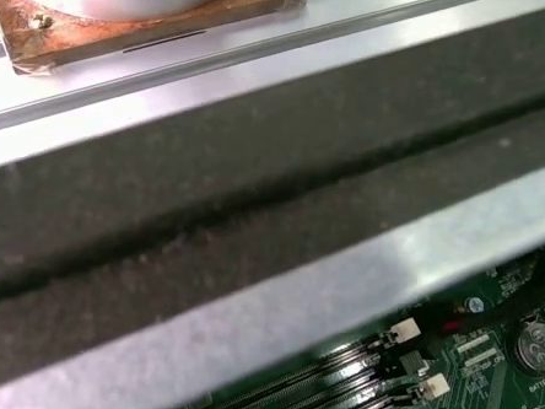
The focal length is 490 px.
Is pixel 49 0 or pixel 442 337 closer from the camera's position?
pixel 442 337

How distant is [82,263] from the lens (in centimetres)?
3.0

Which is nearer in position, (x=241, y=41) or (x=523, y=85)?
(x=523, y=85)

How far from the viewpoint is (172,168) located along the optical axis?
3.3 centimetres

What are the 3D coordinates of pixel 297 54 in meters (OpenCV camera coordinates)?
(0.013, -0.079, 0.264)

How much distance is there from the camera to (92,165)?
0.032 meters

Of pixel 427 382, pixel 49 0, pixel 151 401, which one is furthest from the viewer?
pixel 49 0

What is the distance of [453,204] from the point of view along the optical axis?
0.038 meters

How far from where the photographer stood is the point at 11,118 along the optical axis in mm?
221

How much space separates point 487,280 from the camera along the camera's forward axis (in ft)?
0.673

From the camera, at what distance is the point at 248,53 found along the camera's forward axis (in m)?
0.259

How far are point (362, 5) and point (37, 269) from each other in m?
0.289

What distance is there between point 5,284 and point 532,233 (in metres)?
0.037

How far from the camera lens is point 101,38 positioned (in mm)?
236

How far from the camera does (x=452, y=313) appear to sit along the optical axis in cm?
17.7

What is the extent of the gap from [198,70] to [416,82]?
0.224 m

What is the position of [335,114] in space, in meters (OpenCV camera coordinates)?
(0.005, -0.007, 0.037)

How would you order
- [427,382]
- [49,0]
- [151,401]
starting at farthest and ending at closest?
[49,0] > [427,382] > [151,401]

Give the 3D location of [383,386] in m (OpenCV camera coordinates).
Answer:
(0.040, 0.066, 0.174)

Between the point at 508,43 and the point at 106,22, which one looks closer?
the point at 508,43

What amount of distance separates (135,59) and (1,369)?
0.784ft

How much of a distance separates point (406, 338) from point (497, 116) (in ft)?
0.468
